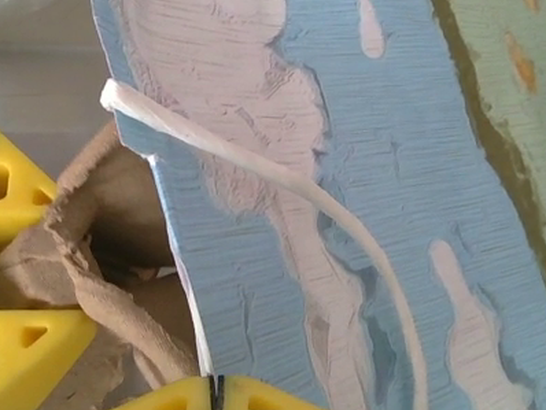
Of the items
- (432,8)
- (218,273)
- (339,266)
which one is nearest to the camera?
(218,273)

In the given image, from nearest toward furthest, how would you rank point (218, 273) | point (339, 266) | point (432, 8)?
point (218, 273) < point (339, 266) < point (432, 8)

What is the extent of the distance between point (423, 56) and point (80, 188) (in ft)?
0.367

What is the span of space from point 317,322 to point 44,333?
0.063 metres

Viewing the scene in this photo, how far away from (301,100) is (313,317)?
5.3 centimetres

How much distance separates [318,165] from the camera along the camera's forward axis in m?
0.134

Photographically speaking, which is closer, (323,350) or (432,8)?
(323,350)

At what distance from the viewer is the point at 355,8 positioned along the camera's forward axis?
156 mm

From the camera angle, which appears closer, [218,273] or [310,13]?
[218,273]

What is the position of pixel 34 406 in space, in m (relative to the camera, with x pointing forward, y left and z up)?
(0.126, 0.058, -0.050)

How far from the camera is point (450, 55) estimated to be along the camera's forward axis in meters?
0.179

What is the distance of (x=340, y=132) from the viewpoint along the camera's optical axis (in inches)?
5.55

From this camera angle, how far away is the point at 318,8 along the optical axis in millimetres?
147

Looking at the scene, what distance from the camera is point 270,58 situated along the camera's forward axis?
132 mm

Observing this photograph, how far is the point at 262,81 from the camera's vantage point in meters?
0.128

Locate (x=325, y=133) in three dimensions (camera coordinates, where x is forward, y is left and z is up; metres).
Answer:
(0.138, -0.013, 0.018)

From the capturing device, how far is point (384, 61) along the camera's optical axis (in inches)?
6.23

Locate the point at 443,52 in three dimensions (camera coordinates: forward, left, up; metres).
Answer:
(0.177, -0.054, 0.049)

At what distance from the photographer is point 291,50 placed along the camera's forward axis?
0.450 ft

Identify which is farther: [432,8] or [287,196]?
[432,8]

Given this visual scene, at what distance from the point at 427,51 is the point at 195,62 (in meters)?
0.087

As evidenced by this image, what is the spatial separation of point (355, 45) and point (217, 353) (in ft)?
0.314
